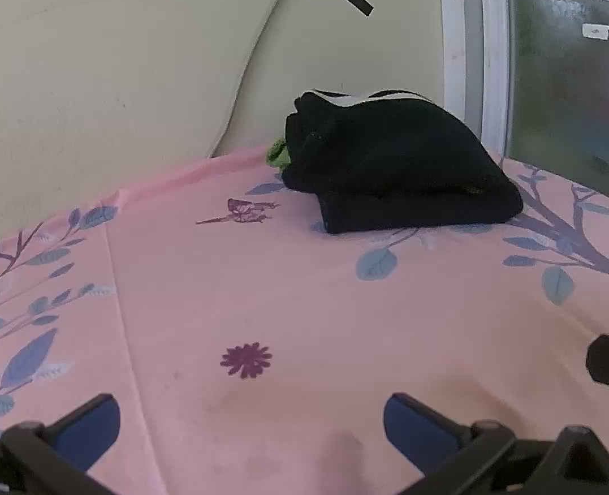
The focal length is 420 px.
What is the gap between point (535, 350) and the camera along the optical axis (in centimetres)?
20.2

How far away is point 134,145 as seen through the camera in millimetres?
420

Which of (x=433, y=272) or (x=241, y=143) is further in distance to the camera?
(x=241, y=143)

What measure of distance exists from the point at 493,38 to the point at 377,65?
7.47 inches

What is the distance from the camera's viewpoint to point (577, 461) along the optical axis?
75mm

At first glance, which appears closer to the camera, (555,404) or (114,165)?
(555,404)

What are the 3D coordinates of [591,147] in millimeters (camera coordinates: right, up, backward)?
(404, 151, -479)

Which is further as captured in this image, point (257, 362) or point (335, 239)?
point (335, 239)

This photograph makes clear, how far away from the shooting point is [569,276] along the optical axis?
0.261m

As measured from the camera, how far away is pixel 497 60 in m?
0.539

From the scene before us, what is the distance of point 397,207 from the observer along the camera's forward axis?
0.329m

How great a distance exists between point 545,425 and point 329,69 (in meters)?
0.477

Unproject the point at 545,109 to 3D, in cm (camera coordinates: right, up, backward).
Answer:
(35.4, 20.9, -52.0)

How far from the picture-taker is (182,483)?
146mm

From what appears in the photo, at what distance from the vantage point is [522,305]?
236 millimetres

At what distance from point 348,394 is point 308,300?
7.8 centimetres

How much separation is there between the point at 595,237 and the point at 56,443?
15.71 inches

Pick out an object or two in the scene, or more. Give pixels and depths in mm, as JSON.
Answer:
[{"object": "pink floral sheet", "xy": [247, 296], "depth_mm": 263}, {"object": "cream wall", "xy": [20, 80], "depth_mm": 323}]
